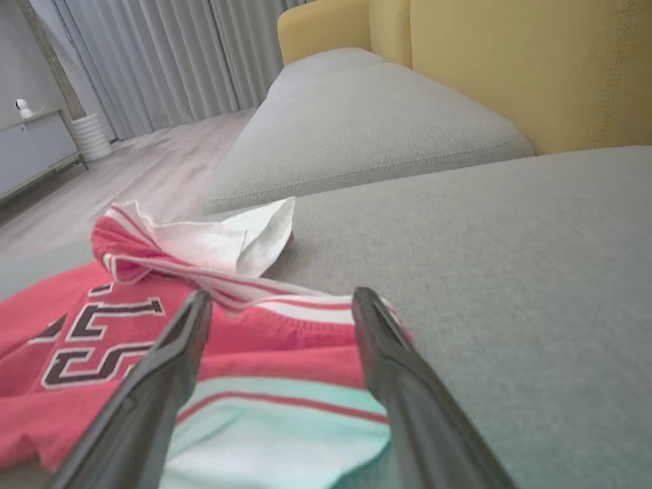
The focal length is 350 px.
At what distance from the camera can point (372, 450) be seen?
145mm

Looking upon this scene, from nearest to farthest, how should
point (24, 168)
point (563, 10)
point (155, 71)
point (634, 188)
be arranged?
point (634, 188) → point (563, 10) → point (24, 168) → point (155, 71)

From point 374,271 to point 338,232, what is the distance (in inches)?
2.69

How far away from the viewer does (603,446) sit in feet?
0.465

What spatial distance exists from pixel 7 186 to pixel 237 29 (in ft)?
7.631

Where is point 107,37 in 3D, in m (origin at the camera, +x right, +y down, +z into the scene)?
(-2.056, -1.965, 3.153)

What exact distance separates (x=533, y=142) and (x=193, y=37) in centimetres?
347.1

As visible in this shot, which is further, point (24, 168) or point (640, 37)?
point (24, 168)

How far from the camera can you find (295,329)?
0.594 feet

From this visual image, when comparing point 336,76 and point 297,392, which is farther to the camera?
point 336,76

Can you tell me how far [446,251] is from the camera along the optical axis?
0.846 ft

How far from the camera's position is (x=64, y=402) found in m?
0.150

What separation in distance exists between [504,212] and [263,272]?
0.193 metres

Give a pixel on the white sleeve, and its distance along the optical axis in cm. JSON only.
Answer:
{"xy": [276, 448], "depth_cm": 14.7}

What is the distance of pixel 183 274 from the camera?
20.6 cm

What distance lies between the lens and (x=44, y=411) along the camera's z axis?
149 millimetres

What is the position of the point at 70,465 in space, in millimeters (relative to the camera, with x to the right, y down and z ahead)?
(-43, 37, 50)

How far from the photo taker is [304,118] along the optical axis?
2.624 feet
